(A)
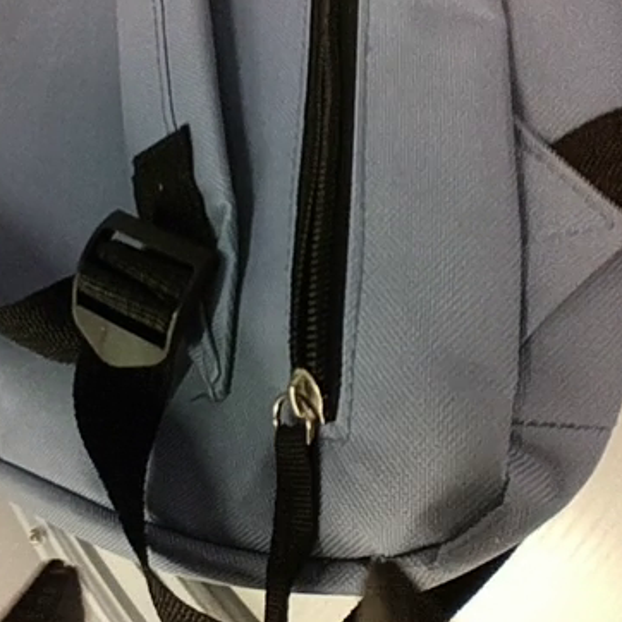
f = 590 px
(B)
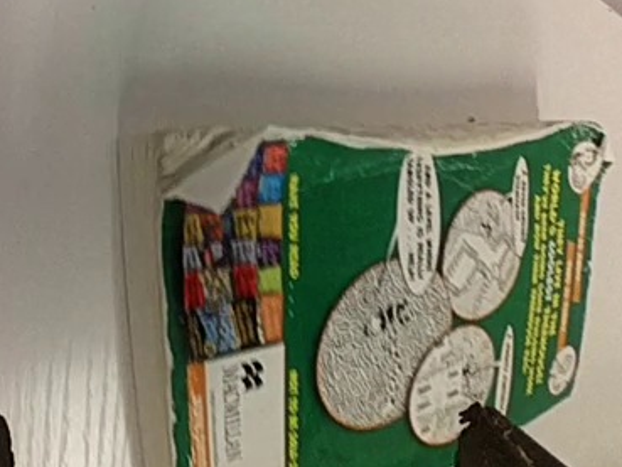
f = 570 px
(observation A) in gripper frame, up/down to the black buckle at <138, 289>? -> up 2.3cm
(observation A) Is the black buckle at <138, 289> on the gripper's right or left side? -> left
